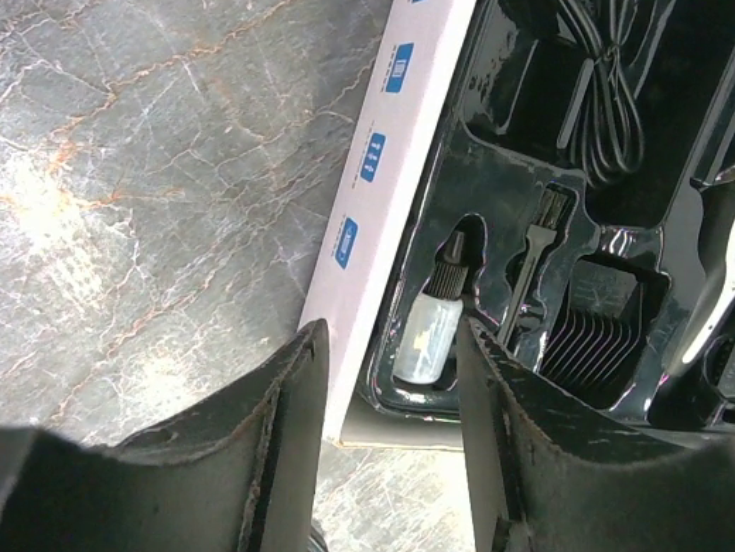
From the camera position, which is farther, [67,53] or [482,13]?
[67,53]

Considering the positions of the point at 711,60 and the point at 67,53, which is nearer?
the point at 67,53

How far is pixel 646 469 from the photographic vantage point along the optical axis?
0.134 feet

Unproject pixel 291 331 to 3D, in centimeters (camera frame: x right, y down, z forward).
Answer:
(-3.0, 2.3, 22.7)

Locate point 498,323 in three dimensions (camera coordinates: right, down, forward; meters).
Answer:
(0.046, 0.017, 0.194)

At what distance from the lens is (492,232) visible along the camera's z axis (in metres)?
0.180

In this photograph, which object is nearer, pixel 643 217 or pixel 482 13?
pixel 482 13

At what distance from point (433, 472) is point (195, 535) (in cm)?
23.6

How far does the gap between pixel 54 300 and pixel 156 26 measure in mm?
99

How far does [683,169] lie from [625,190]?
2.2 centimetres

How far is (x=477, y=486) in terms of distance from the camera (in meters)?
0.111

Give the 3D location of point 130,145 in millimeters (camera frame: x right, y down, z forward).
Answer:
(-78, -44, 187)

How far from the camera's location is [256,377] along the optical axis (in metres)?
0.104

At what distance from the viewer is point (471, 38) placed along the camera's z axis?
15.2 cm

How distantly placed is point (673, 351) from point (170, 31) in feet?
0.752

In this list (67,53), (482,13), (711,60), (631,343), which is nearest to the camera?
(482,13)

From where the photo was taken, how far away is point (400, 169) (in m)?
0.156

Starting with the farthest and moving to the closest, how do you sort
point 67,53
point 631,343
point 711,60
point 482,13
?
point 631,343 → point 711,60 → point 67,53 → point 482,13

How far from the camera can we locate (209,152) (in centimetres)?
19.5

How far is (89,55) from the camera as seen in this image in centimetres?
17.5

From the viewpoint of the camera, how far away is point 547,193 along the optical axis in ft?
0.600

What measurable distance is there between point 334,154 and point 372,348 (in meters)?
0.078

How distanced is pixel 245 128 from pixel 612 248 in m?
0.145
